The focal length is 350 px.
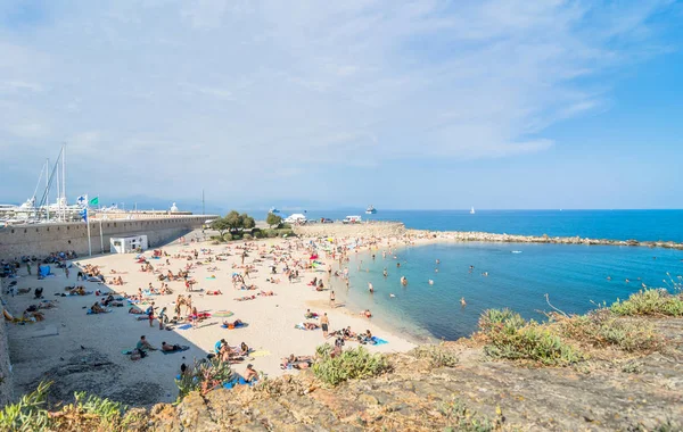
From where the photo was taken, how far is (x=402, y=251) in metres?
53.3

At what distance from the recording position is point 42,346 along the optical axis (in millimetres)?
14594

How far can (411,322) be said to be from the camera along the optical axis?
20.9 metres

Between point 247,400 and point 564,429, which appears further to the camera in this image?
point 247,400

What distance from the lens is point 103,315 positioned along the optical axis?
19000mm

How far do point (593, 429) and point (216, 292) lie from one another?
24158mm

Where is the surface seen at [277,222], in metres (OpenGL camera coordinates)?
(-11.60, -1.13, -62.91)

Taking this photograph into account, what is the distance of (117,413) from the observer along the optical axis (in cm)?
398

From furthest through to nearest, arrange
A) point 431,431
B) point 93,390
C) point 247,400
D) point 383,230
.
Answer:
point 383,230
point 93,390
point 247,400
point 431,431

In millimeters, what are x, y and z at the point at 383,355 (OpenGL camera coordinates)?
(725, -2435, -6090)

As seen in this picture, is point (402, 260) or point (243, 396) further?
point (402, 260)

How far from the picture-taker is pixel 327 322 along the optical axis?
60.6 ft

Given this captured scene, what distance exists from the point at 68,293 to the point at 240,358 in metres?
16.3

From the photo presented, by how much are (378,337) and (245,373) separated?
23.5ft

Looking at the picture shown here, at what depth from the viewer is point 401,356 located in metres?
6.48

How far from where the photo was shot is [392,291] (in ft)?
94.9

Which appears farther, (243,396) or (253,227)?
(253,227)

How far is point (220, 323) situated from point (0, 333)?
29.2ft

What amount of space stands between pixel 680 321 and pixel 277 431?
349 inches

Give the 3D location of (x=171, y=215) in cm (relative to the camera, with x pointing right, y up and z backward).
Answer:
(-3138, 10, -6431)

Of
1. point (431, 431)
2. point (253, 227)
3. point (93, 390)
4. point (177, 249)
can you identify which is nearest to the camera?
point (431, 431)

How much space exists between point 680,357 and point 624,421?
272 cm

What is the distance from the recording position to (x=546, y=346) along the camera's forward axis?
553 cm
